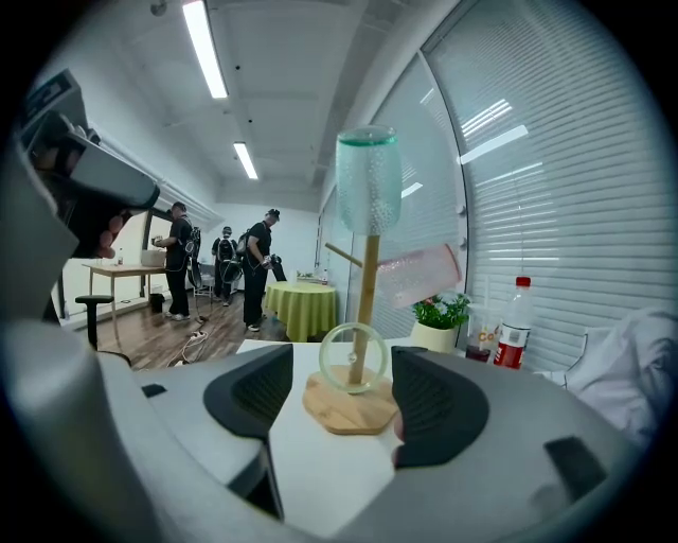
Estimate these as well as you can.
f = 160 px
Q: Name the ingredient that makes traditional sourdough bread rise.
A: A sourdough starter (wild yeast)
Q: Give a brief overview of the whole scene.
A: In the foreground, a gripper's dark jaws are on either side of a wooden stand with tinted cups hanging on it. A potted plant and a bottle with a red cap are nearby, in front of window blinds. Several people in dark clothes are standing farther back in the room, near tables.
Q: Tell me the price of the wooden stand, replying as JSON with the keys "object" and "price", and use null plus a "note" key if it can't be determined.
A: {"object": "wooden stand", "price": null, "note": "The price can't be told from the photo."}
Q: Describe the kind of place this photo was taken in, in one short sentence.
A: It is an indoor room with white walls, ceiling strip lights and window blinds.
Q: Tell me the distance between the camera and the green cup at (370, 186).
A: Approximately 0.13 m.
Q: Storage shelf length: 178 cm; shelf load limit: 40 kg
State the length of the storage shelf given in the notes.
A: 178 cm
